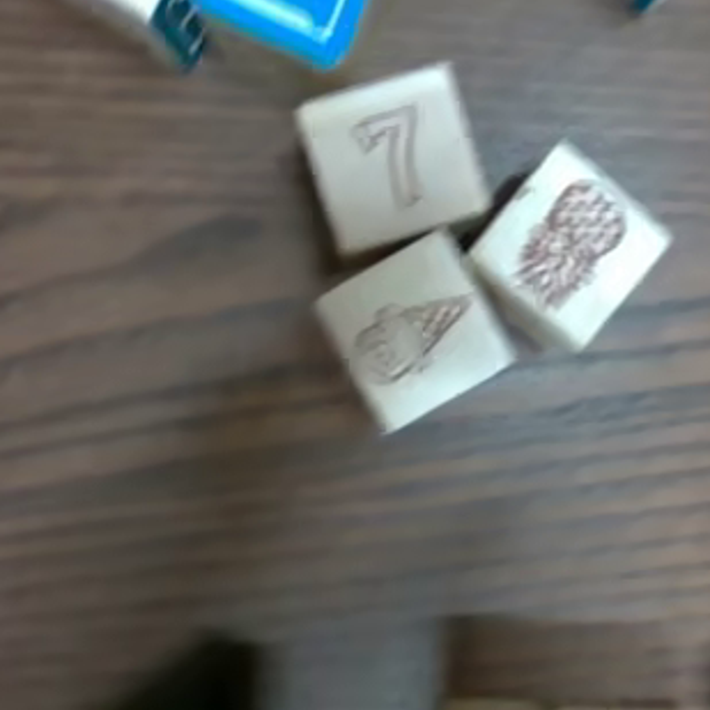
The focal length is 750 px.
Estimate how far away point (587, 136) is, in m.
0.176
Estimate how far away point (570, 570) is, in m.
0.185
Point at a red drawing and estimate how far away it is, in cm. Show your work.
Location: (580, 233)
Edges: (533, 292), (608, 196)
Apparent size = sqrt((608 - 533)^2 + (292 - 196)^2) = 122 px
Actual size ≈ 2.4 cm
Distance = focal length * actual size / apparent size = 750 * 2.4 / 122 = 14.8 cm
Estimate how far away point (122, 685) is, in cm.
17.9
